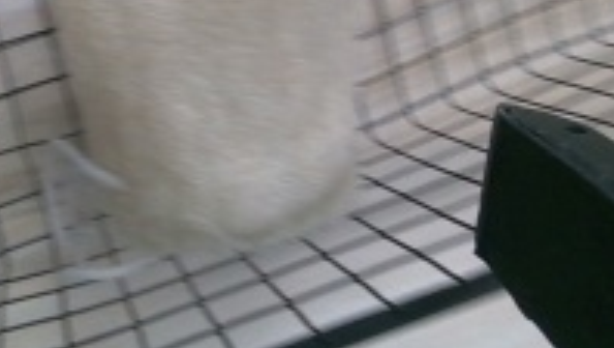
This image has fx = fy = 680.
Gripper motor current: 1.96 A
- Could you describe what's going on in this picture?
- A pale, soft-looking item, seemingly in clear plastic wrapping, rests in or against a black wire grid that looks like a basket or rack. A dark, angular piece, probably part of the gripper, juts in from the right. The view is rather blurry, with a light surface behind the wires.
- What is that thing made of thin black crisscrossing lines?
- It's a black wire grid, which looks like part of a basket or rack.
- Tell me if the spot at pixel x=289, y=110 is nearer to the camera than 5 cm. Return a boolean.
- false
- is the camera less than 5 cm away from the cream fuzzy roll at x=203, y=51
Return a boolean.
- false
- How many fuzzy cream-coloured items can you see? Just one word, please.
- One
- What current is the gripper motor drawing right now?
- The gripper motor is drawing 1.96 A.
